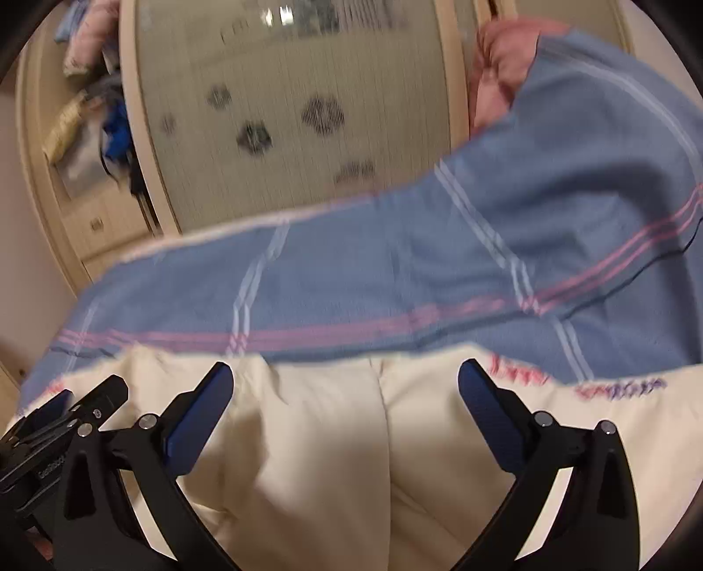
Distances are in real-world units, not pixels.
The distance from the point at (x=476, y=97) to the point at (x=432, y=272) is 45.8 cm.
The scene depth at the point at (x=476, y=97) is 43.1 cm.
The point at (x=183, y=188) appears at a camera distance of 55.0 cm.
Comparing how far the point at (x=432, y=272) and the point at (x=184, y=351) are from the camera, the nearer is the point at (x=184, y=351).
